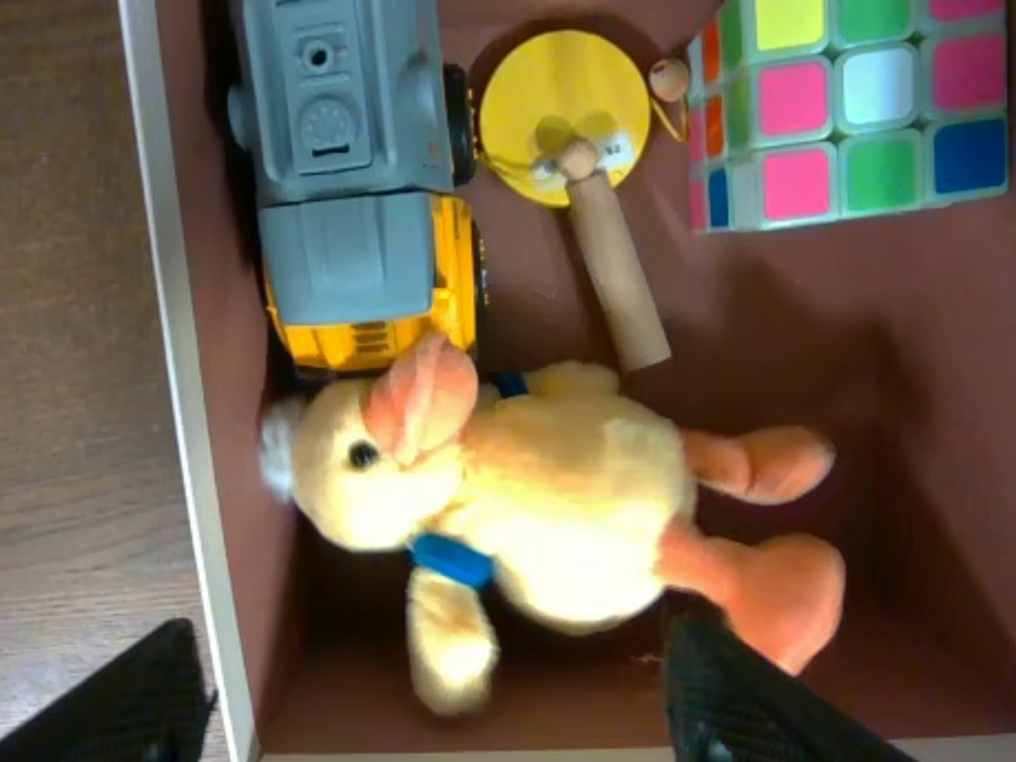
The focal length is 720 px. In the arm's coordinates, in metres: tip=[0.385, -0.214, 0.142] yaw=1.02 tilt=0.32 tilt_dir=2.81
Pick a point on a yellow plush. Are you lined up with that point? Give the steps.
Yellow plush: pixel (552, 475)
Spot straight below the gripper: (465, 473)
Gap right in the picture: about 0.023 m
Gap up in the picture: about 0.001 m
Picture right, in the arm's axes = (cos(yaw), sin(yaw)) = (cos(1.02), sin(1.02)) = (0.523, 0.852)
Picture up, in the arm's axes = (-sin(yaw), cos(yaw)) = (-0.852, 0.523)
Move = gap right * picture right + gap up * picture up = 0.023 * (0.523, 0.852) + 0.001 * (-0.852, 0.523) = (0.011, 0.020) m
Goal = tip + move = (0.385, -0.214) + (0.011, 0.020) = (0.396, -0.194) m
Length of the move = sqrt(0.011^2 + 0.020^2) = 0.023 m
Lined up (within 0.02 m)? 0.023 >= 0.02, so no
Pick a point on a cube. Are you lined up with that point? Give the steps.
Cube: pixel (875, 69)
Spot straight below the gripper: (465, 473)
Gap right in the picture: about 0.093 m
Gap up in the picture: about 0.099 m
Picture right, in the arm's axes = (cos(yaw), sin(yaw)) = (cos(1.02), sin(1.02)) = (0.523, 0.852)
Picture up, in the arm's axes = (-sin(yaw), cos(yaw)) = (-0.852, 0.523)
Move = gap right * picture right + gap up * picture up = 0.093 * (0.523, 0.852) + 0.099 * (-0.852, 0.523) = (-0.036, 0.131) m
Goal = tip + move = (0.385, -0.214) + (-0.036, 0.131) = (0.349, -0.083) m
Length of the move = sqrt((-0.036)^2 + 0.131^2) = 0.136 m
Lined up (within 0.02 m)? 0.136 >= 0.02, so no
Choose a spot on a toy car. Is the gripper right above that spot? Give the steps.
Toy car: pixel (348, 100)
Spot straight below the gripper: (465, 473)
Gap right in the picture: about -0.026 m
Gap up in the picture: about 0.091 m
Picture right, in the arm's axes = (cos(yaw), sin(yaw)) = (cos(1.02), sin(1.02)) = (0.523, 0.852)
Picture up, in the arm's axes = (-sin(yaw), cos(yaw)) = (-0.852, 0.523)
Move = gap right * picture right + gap up * picture up = -0.026 * (0.523, 0.852) + 0.091 * (-0.852, 0.523) = (-0.091, 0.025) m
Goal = tip + move = (0.385, -0.214) + (-0.091, 0.025) = (0.294, -0.189) m
Length of the move = sqrt((-0.091)^2 + 0.025^2) = 0.094 m
Lined up (within 0.02 m)? 0.094 >= 0.02, so no
